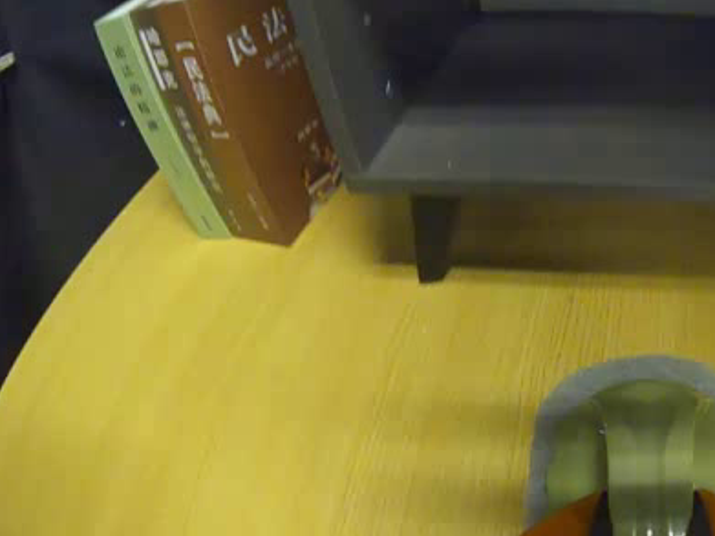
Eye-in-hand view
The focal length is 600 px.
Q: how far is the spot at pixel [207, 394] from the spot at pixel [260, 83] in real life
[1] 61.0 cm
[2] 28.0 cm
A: 2
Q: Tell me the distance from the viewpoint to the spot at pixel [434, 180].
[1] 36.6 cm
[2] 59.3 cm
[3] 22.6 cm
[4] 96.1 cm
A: 1
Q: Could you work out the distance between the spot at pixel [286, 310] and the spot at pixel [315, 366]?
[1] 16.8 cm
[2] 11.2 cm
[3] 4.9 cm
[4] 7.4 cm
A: 4
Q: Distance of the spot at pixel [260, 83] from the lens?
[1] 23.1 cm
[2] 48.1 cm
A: 2
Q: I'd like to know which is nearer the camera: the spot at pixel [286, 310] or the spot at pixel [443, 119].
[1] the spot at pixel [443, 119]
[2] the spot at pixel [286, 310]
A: 1
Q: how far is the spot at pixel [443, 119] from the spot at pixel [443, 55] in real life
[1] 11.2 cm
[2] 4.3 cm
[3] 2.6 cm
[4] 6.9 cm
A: 1
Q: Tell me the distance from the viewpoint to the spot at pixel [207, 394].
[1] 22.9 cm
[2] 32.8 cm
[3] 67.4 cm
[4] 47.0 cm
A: 4
